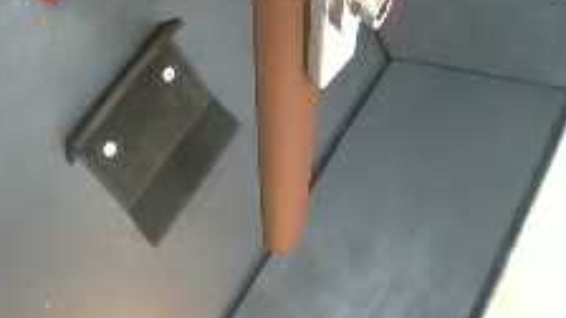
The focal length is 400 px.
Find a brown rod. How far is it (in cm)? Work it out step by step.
Location: (286, 99)
Opposite edges: (257, 81), (318, 86)
Apparent span = √((318 - 257)² + (86 - 81)²) = 61 px
Actual span ≈ 2.4 cm
Distance = focal length · actual span / apparent span = 400 · 2.4 / 61 = 15.7 cm
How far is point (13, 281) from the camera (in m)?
0.341
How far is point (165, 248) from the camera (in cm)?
40.4
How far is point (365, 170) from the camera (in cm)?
48.2
